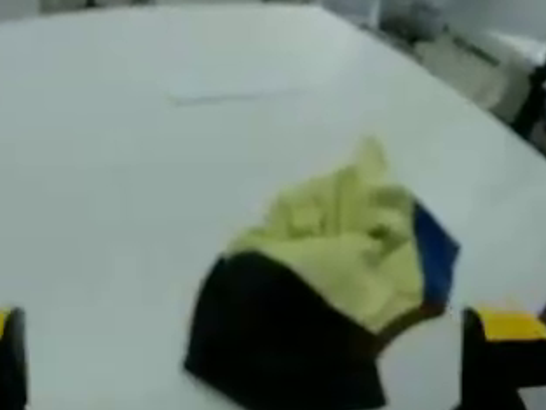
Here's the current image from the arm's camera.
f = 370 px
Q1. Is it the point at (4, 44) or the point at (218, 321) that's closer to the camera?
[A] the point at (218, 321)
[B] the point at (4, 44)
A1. A

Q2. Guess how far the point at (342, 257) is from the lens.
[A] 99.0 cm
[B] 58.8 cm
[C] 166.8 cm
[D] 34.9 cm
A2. D

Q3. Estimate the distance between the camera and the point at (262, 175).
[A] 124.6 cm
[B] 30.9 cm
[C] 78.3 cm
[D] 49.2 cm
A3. D

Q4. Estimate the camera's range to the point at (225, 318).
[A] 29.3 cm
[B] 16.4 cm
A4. A

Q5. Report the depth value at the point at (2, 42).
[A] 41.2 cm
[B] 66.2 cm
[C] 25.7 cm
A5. B

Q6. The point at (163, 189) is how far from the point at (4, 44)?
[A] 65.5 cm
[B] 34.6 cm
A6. A

